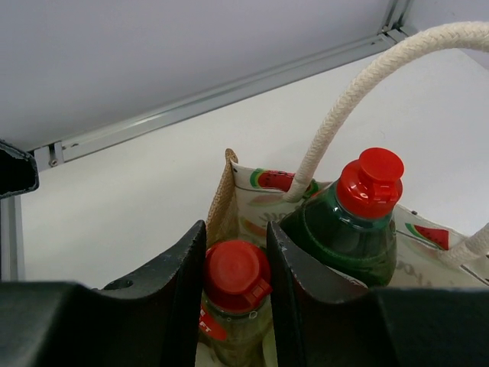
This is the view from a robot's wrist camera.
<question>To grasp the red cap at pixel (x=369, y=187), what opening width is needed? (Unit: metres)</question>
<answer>0.028</answer>
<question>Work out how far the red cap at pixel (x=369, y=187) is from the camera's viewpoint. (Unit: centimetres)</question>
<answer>13.8</answer>
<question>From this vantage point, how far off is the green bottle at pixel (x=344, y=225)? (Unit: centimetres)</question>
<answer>15.7</answer>
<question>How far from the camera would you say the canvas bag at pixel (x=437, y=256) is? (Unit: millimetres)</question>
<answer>192</answer>
